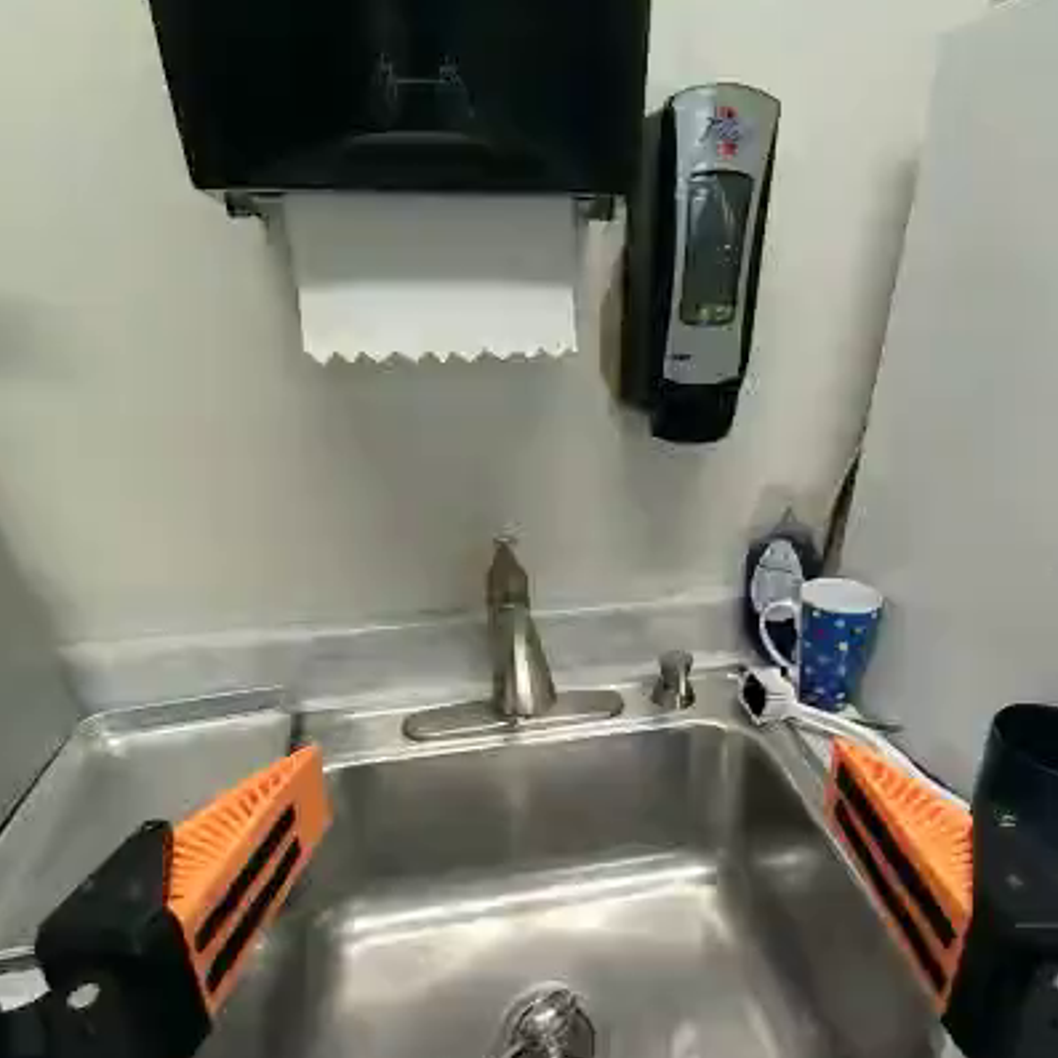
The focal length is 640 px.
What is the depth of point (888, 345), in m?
0.675
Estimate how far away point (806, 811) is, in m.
0.632
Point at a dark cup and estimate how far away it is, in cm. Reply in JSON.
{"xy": [1030, 774], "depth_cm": 44.0}
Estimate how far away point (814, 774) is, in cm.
67.2
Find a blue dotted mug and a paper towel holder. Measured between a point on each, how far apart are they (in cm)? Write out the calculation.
Blue dotted mug: pixel (840, 611), depth ≈ 68.6 cm
Paper towel holder: pixel (329, 67), depth ≈ 37.1 cm
Offset across the image ≈ 54.2 cm
Depth offset = 68.6 - 37.1 = 31.5 cm
Straight-line distance = sqrt(offset across the image^2 + depth offset^2) = sqrt(54.2^2 + 31.5^2) = 62.7 cm
